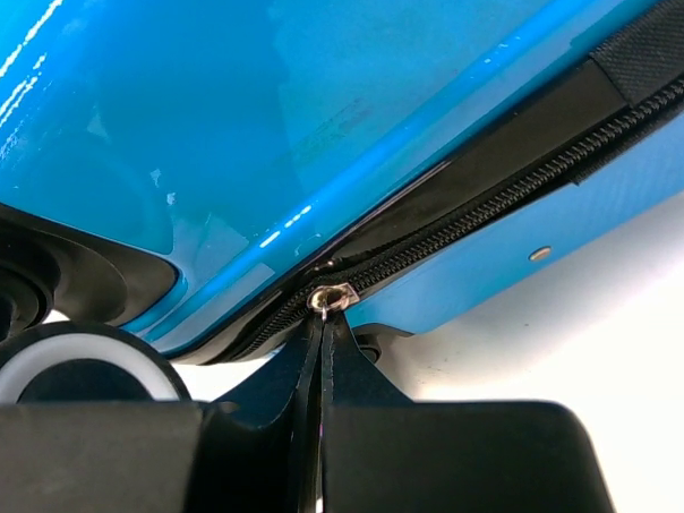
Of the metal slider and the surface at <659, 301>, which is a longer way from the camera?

The surface at <659, 301>.

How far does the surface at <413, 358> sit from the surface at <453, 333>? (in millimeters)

27 millimeters.

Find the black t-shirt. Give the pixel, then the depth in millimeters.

I'd need a view that shows the black t-shirt, and this one doesn't.

